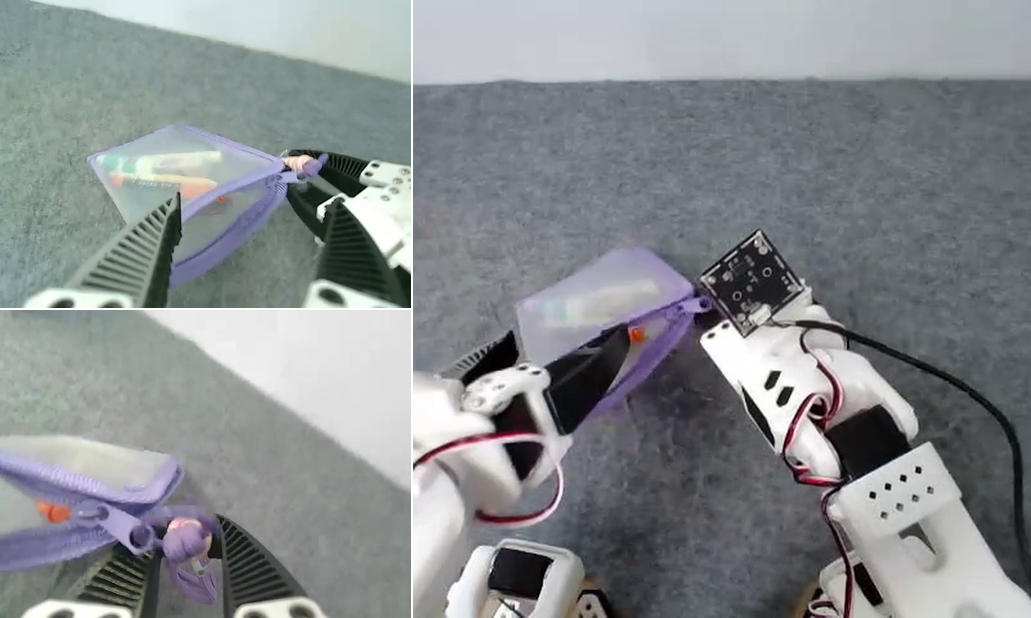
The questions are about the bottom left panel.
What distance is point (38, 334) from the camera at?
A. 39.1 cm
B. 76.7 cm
A
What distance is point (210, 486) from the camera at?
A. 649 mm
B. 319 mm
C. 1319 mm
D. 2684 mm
B
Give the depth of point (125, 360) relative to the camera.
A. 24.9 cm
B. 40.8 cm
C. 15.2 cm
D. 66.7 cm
B
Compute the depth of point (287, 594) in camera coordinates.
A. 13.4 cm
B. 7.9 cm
B
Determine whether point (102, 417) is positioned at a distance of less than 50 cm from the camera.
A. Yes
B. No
A
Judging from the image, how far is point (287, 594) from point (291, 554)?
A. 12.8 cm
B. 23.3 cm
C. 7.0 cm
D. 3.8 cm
B
